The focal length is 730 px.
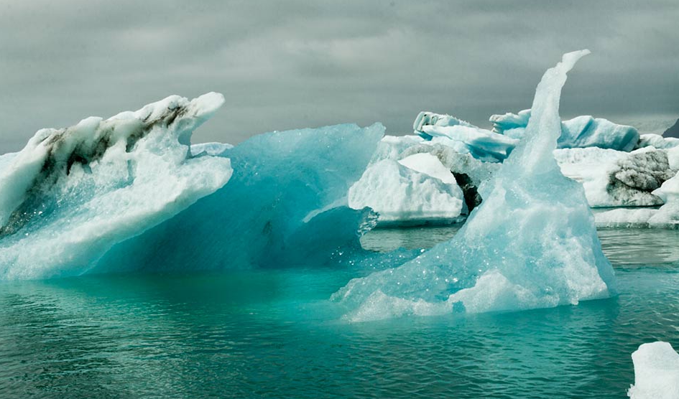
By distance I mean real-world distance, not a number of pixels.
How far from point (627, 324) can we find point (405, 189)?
15278mm

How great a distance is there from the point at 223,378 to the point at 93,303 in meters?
3.64

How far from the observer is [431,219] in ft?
70.1

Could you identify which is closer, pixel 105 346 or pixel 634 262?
pixel 105 346

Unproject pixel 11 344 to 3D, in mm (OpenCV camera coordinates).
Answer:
(-2576, 1142, 5709)

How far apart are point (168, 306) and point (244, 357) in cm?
254

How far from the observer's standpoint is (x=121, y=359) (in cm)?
508

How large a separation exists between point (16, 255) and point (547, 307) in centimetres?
693

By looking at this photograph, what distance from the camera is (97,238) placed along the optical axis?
9.19m

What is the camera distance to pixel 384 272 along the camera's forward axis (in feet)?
22.9

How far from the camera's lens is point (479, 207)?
738cm

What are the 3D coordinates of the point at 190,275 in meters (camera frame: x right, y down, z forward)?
(-2.06, 1.05, 10.06)

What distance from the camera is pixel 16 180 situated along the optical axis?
990 centimetres

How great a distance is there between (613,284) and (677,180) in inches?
438

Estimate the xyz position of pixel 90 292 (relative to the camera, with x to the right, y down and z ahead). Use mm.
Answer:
(-2939, 1097, 8575)

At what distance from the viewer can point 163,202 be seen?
8928 mm

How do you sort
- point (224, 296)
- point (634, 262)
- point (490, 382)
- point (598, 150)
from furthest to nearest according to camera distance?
1. point (598, 150)
2. point (634, 262)
3. point (224, 296)
4. point (490, 382)

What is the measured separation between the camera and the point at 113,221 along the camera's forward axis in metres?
8.99

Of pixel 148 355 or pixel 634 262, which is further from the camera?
pixel 634 262

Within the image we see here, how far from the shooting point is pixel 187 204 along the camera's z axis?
29.8 feet

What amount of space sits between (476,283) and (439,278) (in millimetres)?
334

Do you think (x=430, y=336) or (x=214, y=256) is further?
(x=214, y=256)

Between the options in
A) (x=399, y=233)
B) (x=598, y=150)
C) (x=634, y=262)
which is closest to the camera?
(x=634, y=262)
